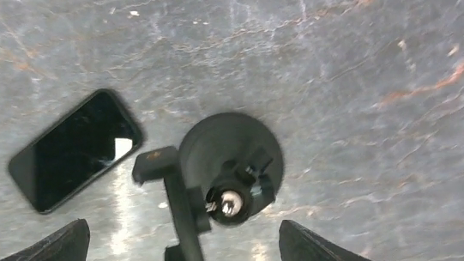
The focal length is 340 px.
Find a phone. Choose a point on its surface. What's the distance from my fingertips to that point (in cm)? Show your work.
Where the fingertips would meet: pixel (183, 226), depth ≈ 14.9 cm
Phone: pixel (91, 139), depth ≈ 35.8 cm
Ahead = object depth − fingertip depth = 35.8 − 14.9 = 20.9 cm
Right of the fingertips ≈ -10.1 cm
Down from the fingertips ≈ -6.3 cm
Distance = √(ahead² + right² + down²) = √(20.9² + (-10.1)² + (-6.3)²) = 24.1 cm
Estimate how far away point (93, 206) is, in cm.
38.0
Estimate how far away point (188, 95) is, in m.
0.351
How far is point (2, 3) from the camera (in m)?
0.358
